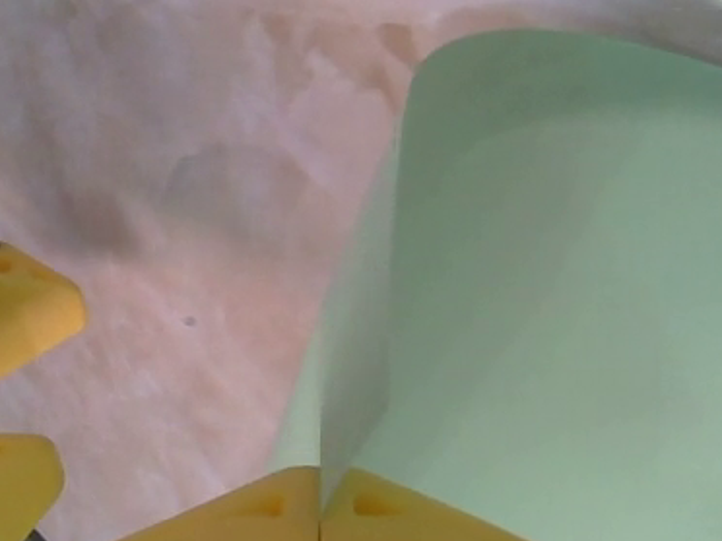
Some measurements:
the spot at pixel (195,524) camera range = 8cm
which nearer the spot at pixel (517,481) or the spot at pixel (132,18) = The spot at pixel (517,481)
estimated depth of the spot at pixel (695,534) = 15cm
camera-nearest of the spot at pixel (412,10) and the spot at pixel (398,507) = The spot at pixel (398,507)
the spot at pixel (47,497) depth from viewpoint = 16cm
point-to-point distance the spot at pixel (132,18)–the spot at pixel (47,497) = 13cm
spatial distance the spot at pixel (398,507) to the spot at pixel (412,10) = 11cm
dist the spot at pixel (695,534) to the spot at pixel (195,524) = 11cm
